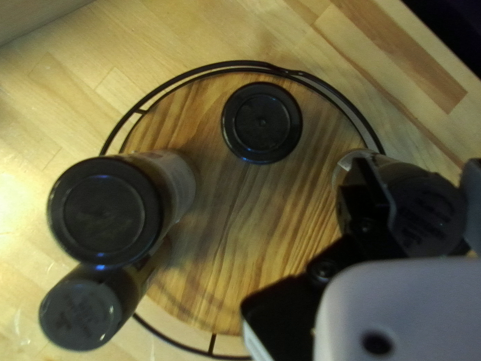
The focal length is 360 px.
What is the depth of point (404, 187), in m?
0.15
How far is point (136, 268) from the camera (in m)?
0.21
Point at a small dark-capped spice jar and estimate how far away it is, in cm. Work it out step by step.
Location: (121, 197)
Edges: (116, 155), (128, 263)
Apparent span = √((128 − 116)² + (263 − 155)²) = 109 px
Real span ≈ 5.2 cm
Distance = focal length × real span / apparent span = 360 × 5.2 / 109 = 17.2 cm
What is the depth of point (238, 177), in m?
0.30
